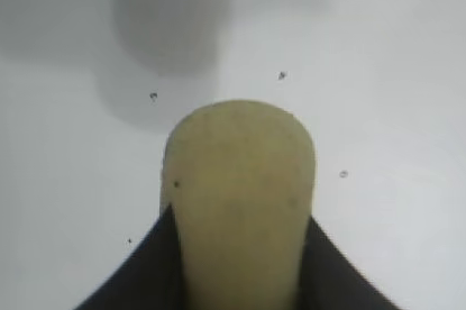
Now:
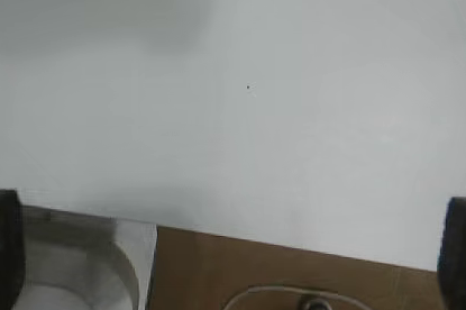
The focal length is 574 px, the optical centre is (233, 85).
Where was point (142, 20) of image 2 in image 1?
out of view
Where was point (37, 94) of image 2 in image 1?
out of view
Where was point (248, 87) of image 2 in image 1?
out of view
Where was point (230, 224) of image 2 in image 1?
out of view
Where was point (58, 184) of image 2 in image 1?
out of view
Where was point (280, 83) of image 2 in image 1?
out of view
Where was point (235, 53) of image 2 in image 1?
out of view
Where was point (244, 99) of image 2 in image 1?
out of view
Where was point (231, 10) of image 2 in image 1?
out of view
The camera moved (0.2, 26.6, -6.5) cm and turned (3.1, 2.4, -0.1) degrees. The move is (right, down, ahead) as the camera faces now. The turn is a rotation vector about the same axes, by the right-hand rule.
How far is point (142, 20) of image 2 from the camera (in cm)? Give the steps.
Same point in image 1: out of view, so can't triangulate
Estimated depth ≈ 27.8 cm
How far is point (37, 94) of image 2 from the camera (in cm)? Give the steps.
Same point in image 1: out of view, so can't triangulate
Estimated depth ≈ 27.8 cm
